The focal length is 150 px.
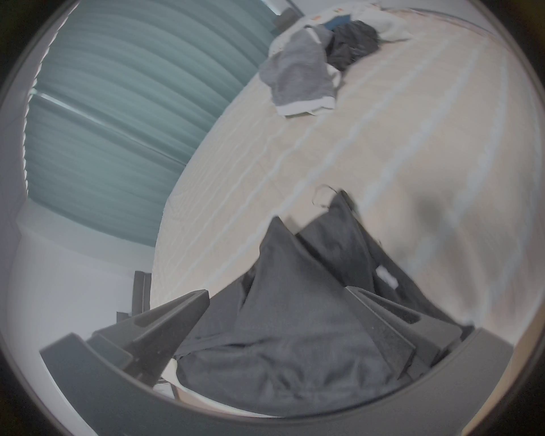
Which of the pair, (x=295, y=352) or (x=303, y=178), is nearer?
(x=295, y=352)

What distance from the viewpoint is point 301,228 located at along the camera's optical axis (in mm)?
174

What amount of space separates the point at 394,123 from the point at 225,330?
0.371 meters

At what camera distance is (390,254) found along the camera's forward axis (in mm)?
103

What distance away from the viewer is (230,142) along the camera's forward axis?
470mm

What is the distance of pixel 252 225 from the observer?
238 millimetres

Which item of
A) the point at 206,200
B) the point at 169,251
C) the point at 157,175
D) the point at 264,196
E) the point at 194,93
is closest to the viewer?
the point at 264,196

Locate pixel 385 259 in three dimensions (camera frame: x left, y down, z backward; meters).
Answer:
(-0.096, 0.035, -0.103)

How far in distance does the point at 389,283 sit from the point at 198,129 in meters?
1.636

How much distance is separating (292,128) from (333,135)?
10.2cm

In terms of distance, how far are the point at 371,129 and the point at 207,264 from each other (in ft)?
1.252

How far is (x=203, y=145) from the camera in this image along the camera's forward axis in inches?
35.90

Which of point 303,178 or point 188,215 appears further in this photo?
point 188,215

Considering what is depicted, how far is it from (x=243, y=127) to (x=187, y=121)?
1.127 m

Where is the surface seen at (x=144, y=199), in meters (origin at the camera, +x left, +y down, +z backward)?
(1.567, -0.237, -1.460)

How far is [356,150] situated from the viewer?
15.4 centimetres

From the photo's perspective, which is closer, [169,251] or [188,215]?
[188,215]

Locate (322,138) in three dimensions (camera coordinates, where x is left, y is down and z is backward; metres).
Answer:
(-0.075, -0.120, -0.197)

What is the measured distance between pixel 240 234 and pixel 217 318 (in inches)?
6.07

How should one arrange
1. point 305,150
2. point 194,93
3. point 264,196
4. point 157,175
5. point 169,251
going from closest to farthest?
point 305,150, point 264,196, point 169,251, point 194,93, point 157,175

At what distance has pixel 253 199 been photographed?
261mm

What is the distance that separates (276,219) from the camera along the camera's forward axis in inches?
7.12

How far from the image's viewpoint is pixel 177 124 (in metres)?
1.080
